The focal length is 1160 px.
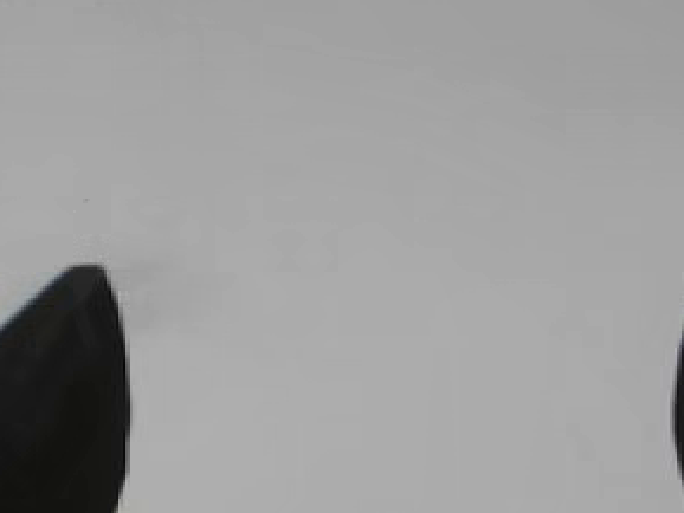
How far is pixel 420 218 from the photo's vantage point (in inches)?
15.18

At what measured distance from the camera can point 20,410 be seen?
92 mm

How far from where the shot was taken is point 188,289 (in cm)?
37.8

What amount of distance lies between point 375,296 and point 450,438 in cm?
5.2

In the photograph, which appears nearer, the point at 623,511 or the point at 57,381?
the point at 57,381

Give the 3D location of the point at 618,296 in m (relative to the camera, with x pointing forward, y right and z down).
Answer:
(0.366, 0.087, 0.013)

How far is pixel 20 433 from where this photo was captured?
9.2 cm

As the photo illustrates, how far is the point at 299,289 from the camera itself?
14.78 inches

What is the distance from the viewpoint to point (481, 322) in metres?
0.365

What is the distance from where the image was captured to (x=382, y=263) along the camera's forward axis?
37.8cm

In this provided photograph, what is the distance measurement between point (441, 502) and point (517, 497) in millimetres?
21

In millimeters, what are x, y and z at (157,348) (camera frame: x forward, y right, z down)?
(368, -56, 28)

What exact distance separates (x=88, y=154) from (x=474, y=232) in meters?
0.136

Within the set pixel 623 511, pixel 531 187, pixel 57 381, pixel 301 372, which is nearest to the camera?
pixel 57 381

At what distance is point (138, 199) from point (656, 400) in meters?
0.180

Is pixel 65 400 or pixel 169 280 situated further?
pixel 169 280

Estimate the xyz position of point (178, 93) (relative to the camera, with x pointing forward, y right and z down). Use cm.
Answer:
(41.9, -5.9, -5.9)

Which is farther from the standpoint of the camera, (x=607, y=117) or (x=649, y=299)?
(x=607, y=117)

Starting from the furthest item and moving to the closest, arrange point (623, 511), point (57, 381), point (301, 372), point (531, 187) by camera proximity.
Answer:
point (531, 187) > point (301, 372) > point (623, 511) > point (57, 381)

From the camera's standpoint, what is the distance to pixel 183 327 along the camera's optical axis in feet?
1.219

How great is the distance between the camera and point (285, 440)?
35.1cm

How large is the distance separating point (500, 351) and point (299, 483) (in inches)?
2.82

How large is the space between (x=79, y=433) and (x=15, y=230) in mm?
300
